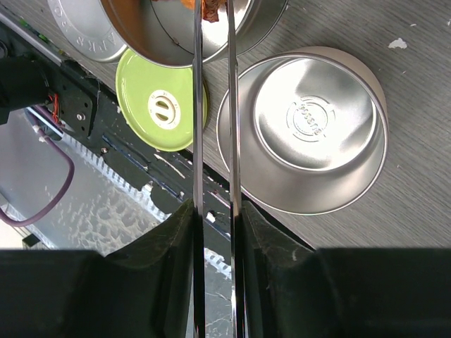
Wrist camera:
Where does the green lid at (153, 93) sit laterally compared with the fingertips?
A) 2.7 inches to the left
B) 2.7 inches to the right
A)
What's the approach distance from the fingertips to the steel lid at (82, 20)?
A) 8.8 inches
B) 5.7 inches
A)
Say whether the steel lid at (82, 20) is left of the gripper.
A) No
B) Yes
B)
How far does the green lid at (153, 93) lie from the point of view of this shot?
A) 11.4 inches
B) 6.6 inches
A)
